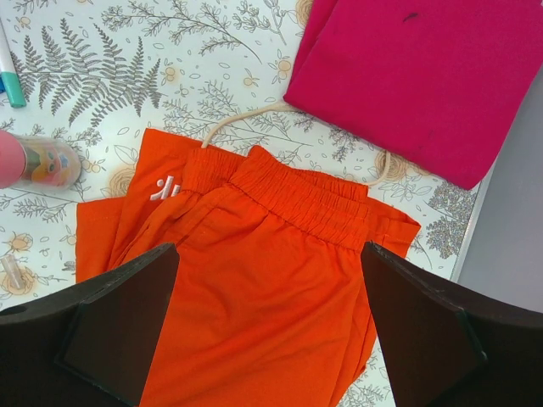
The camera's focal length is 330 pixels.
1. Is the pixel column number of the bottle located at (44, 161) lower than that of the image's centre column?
yes
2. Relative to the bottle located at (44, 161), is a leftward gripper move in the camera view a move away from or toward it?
toward
